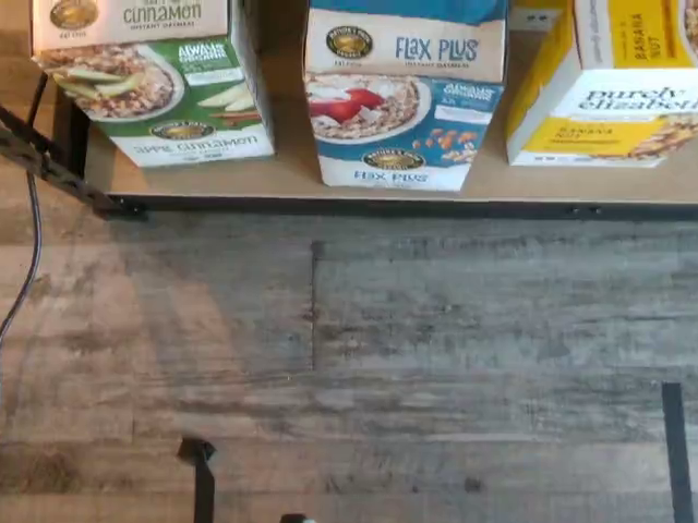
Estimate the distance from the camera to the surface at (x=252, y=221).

Estimated at 68.2 centimeters.

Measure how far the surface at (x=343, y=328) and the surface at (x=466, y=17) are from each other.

About 34.0 centimeters, straight-line.

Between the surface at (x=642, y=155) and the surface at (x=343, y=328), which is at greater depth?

The surface at (x=343, y=328) is further.

